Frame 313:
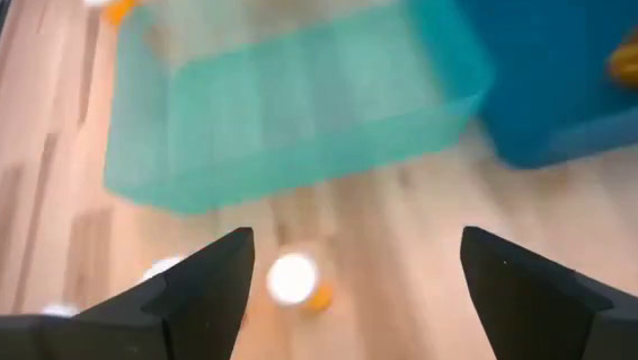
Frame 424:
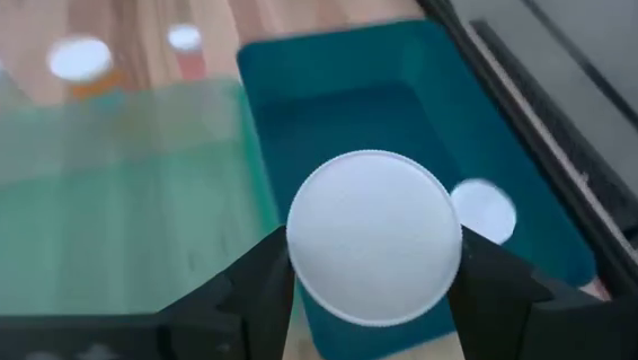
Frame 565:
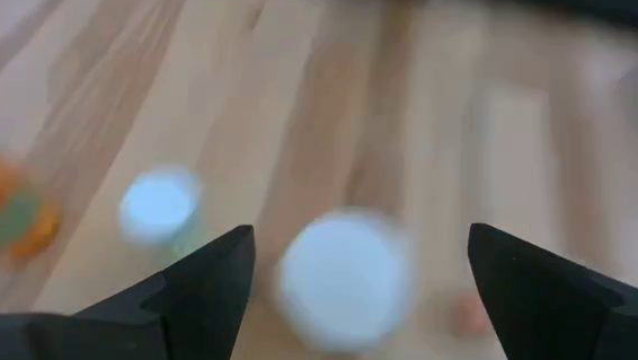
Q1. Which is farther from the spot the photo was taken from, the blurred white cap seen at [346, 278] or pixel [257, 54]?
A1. pixel [257, 54]

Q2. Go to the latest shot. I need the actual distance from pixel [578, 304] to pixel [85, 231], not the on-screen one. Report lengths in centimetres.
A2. 20.2

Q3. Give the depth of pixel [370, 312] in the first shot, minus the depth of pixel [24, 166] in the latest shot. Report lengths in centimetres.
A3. 4.2

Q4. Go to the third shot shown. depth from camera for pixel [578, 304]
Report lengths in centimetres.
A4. 6.3

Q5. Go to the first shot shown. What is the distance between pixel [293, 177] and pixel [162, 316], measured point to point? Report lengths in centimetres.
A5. 20.9

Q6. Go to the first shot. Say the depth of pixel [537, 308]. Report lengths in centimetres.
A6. 7.1

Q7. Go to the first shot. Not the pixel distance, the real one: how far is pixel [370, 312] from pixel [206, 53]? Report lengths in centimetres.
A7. 29.0

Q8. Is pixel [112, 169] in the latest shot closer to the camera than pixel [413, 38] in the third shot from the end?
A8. Yes.

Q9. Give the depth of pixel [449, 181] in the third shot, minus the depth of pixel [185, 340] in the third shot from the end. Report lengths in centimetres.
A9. 16.0

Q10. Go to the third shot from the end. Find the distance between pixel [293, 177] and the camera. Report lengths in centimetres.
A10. 26.7

